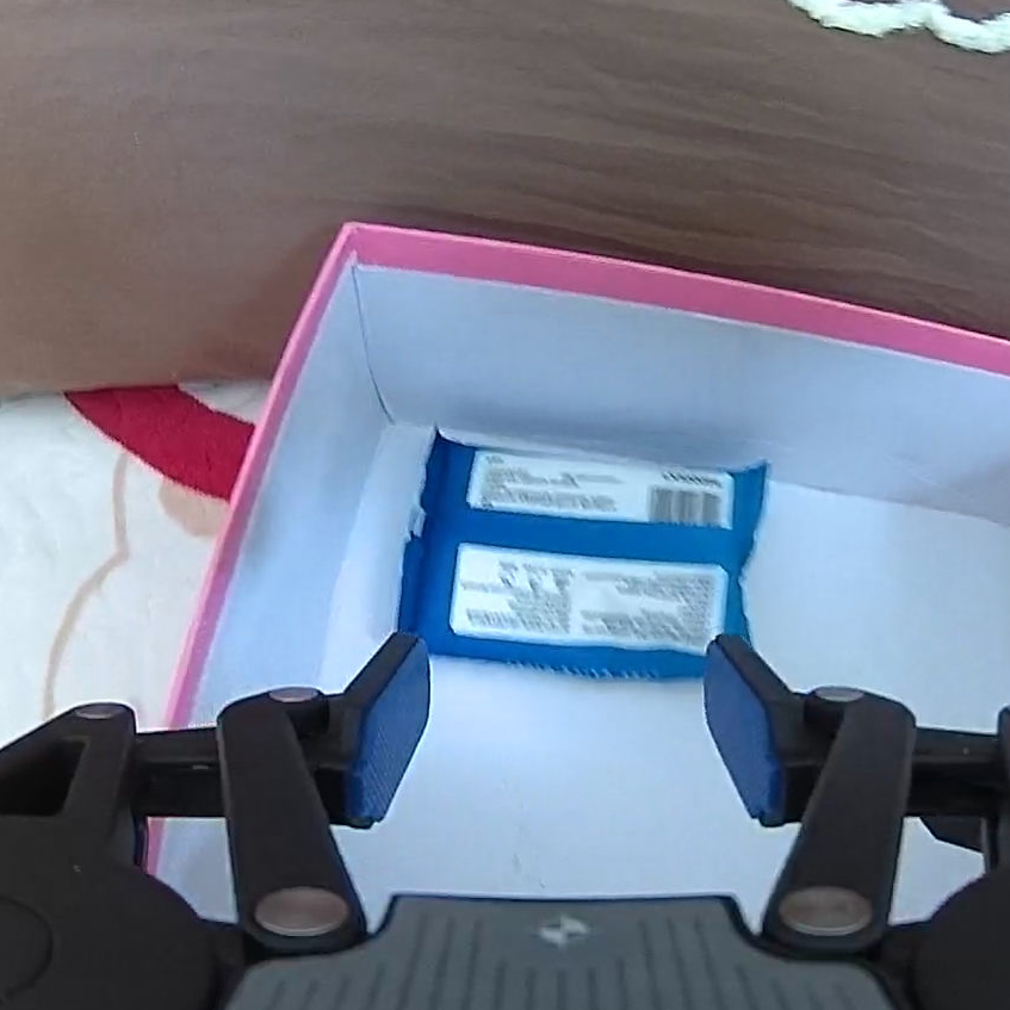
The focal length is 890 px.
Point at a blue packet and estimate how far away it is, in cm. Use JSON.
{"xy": [593, 568], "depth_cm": 29.7}
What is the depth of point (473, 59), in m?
0.24
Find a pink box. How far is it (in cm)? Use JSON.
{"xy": [983, 514], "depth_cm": 33.6}
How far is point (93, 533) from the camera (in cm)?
30.5
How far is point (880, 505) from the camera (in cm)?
33.8
